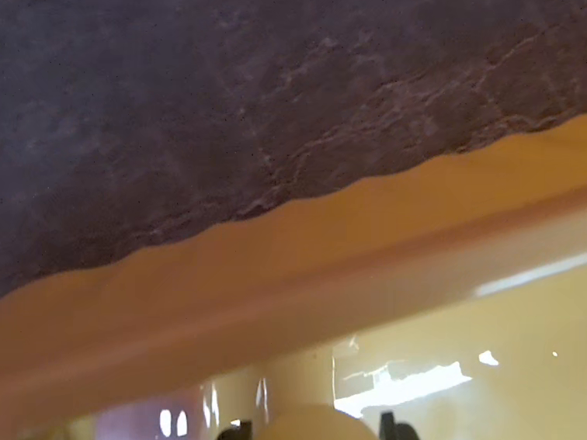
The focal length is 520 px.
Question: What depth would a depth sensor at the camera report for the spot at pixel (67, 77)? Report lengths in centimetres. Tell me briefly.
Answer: Looks like 10.6 centimeters.

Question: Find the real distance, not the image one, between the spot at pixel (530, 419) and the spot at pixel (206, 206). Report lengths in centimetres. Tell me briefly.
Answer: Estimated: 9.5 centimeters.

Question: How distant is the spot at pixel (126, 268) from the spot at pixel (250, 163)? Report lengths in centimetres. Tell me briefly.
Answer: My estimate is 3.3 centimeters.

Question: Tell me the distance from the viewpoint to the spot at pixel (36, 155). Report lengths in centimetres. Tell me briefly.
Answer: The depth is 11.1 centimeters.

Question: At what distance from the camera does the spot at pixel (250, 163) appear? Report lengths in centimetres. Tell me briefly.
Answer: Looks like 11.4 centimeters.

